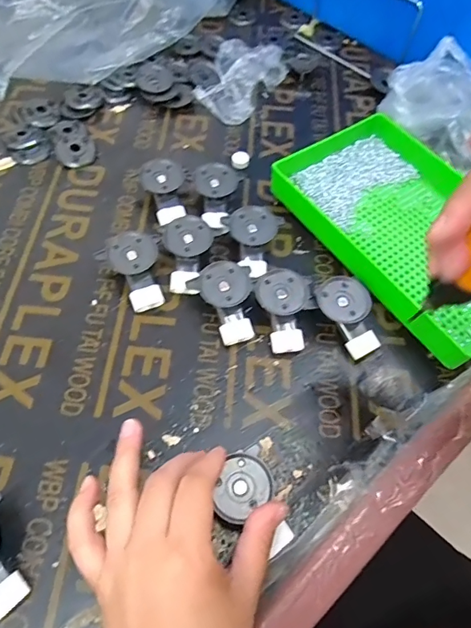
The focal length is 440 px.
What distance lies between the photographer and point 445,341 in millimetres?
339

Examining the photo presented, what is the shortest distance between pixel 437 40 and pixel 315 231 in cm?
31.5

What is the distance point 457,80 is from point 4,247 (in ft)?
1.671

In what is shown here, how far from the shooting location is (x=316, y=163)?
459mm

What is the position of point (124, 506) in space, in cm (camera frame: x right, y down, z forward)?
(-6.5, 11.2, 25.8)

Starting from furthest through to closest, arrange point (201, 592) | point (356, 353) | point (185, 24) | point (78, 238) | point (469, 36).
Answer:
1. point (185, 24)
2. point (469, 36)
3. point (78, 238)
4. point (356, 353)
5. point (201, 592)

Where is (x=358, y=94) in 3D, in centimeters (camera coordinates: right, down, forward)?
(15.1, -27.0, 54.5)

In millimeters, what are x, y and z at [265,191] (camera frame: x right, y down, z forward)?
(31, -126, 458)

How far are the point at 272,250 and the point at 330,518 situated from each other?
237 millimetres

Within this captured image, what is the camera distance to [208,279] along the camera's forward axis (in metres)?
0.369

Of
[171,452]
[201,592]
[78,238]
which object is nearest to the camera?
[201,592]

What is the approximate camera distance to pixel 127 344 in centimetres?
36.8

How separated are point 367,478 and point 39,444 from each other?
240 mm

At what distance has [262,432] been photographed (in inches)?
13.19

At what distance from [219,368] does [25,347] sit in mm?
159

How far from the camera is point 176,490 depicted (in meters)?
0.256

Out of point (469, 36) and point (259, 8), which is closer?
point (469, 36)

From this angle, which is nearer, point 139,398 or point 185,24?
point 139,398

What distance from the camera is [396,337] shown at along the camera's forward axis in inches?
15.13

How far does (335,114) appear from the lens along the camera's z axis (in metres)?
0.527

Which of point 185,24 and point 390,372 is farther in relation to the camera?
point 185,24

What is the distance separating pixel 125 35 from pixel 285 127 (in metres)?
0.237

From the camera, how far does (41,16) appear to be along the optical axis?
56.5 centimetres
